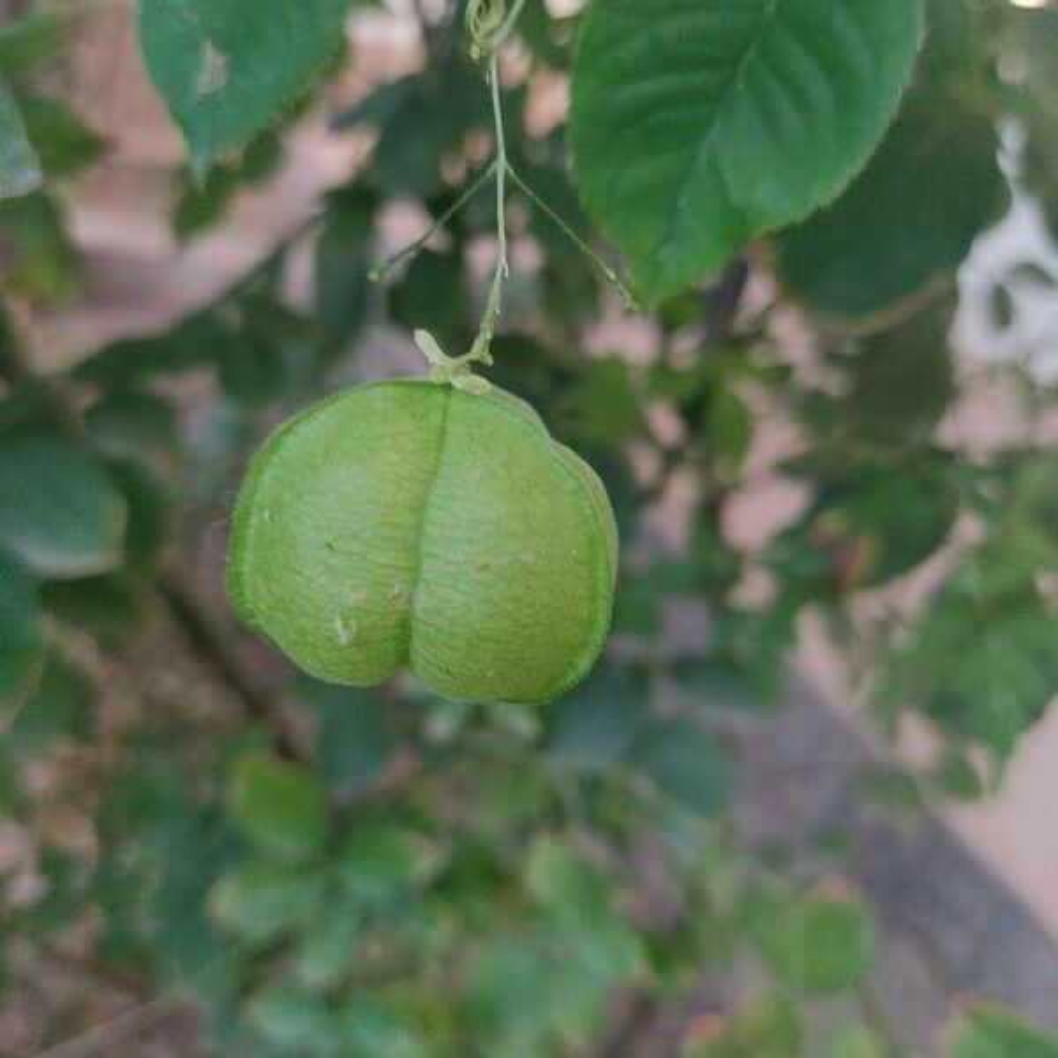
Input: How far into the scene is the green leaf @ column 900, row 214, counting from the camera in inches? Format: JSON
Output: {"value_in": 7.0}
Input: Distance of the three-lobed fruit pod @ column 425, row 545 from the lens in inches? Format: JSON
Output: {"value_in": 5.2}
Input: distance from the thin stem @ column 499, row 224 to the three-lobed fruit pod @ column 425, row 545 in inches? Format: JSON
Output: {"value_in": 1.0}
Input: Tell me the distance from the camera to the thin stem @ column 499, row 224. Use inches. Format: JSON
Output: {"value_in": 5.2}
